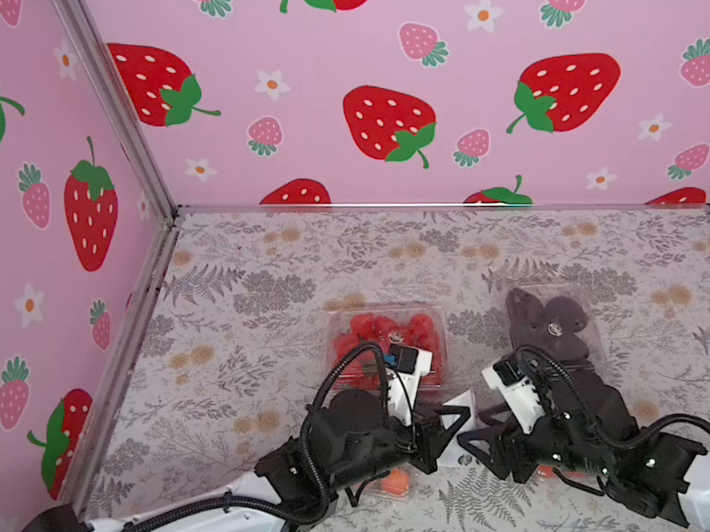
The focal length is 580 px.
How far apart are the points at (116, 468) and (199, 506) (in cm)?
47.0
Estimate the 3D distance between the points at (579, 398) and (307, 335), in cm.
58.6
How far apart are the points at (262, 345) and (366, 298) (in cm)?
20.6
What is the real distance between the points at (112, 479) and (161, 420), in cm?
10.6
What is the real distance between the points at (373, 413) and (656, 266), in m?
0.757
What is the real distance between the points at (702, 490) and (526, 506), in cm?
34.8
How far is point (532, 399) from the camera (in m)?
0.705
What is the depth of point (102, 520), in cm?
84.6
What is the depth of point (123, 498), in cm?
86.3
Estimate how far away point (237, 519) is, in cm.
54.3
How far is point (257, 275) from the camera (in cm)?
113.0
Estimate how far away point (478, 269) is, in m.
1.141
